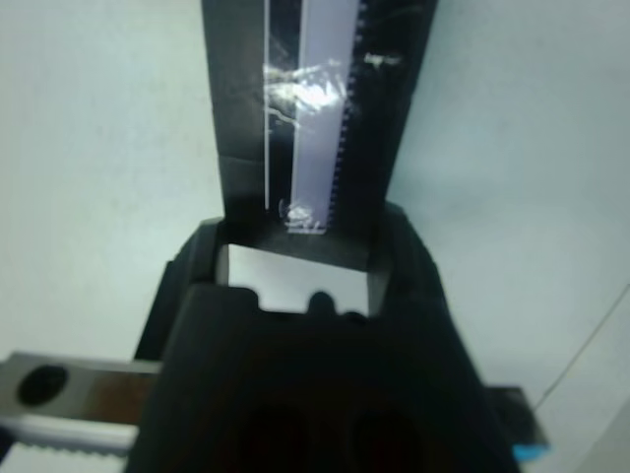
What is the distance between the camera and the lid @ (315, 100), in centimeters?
About 7.8 cm

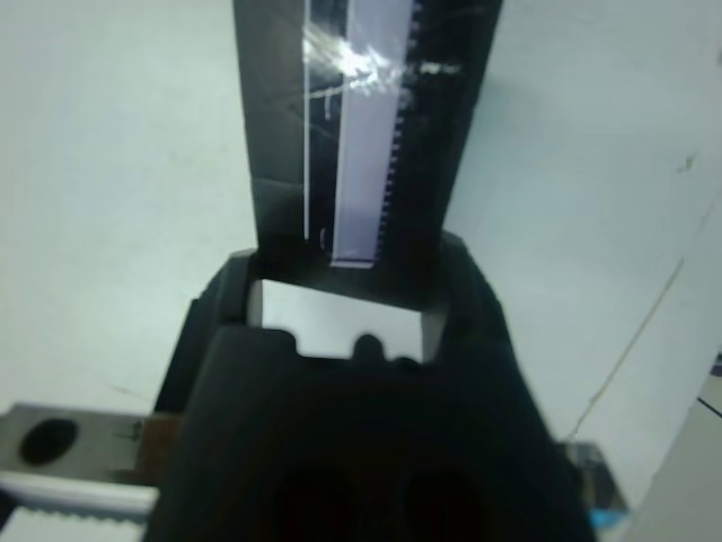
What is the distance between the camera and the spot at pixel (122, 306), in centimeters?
About 18.1 cm

